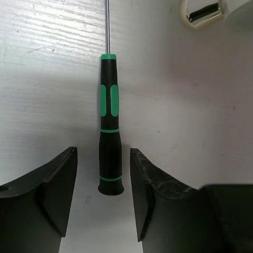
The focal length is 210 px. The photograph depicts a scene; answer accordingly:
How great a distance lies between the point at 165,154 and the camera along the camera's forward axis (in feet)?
0.557

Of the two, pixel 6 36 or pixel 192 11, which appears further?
pixel 192 11

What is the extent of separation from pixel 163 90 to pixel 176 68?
1.8 cm

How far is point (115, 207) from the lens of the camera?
0.173 metres

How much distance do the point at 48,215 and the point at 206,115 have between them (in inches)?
5.36

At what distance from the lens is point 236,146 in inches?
7.22

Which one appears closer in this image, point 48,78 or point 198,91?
point 48,78

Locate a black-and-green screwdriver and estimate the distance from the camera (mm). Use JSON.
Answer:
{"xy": [109, 121], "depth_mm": 141}

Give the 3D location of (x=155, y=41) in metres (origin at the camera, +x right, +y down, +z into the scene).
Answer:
(0.020, -0.059, 0.144)

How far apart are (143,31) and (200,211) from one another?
12.8 centimetres

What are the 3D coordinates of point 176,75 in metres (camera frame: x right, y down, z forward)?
(0.036, -0.037, 0.154)

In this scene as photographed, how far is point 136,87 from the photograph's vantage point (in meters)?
0.150

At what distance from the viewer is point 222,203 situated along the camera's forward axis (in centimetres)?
3.4

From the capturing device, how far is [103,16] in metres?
0.132

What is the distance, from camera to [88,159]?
0.156 meters

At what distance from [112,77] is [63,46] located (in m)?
0.037

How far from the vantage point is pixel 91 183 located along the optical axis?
0.161 m
